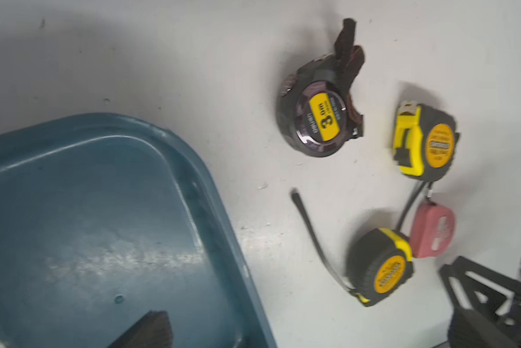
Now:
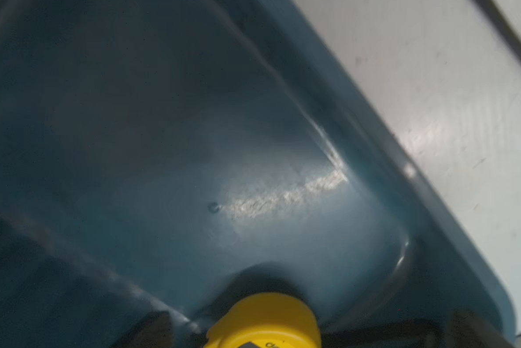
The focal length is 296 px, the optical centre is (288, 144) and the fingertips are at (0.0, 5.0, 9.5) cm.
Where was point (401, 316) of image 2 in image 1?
out of view
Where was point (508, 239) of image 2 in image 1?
[295, 342]
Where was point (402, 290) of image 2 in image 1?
out of view
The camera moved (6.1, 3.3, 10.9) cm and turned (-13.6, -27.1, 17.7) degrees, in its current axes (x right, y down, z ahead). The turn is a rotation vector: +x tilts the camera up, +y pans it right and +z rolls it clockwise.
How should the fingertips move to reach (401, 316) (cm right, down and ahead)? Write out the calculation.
Match in image 1: out of view, so can't triangulate
Estimated depth ≈ 17.2 cm
Right of the camera ≈ 6.5 cm
Down from the camera ≈ 9.3 cm
From the fingertips = (right, down, depth) − fingertips = (6.5, 9.3, 17.2) − (0.0, 5.0, 9.5) = (6.5, 4.3, 7.7) cm
Is that point where the fingertips would close? no
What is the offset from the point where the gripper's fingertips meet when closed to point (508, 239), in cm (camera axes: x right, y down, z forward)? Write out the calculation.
Match in image 1: (295, 342)
Lens distortion: small, but non-square pixels can throw off triangulation
Estimated depth ≈ 18.4 cm
Right of the camera ≈ 13.6 cm
Down from the camera ≈ 5.5 cm
From the fingertips = (right, down, depth) − fingertips = (13.6, 5.5, 18.4) − (0.0, 5.0, 9.5) = (13.6, 0.5, 8.9) cm
Is that point where the fingertips would close? no
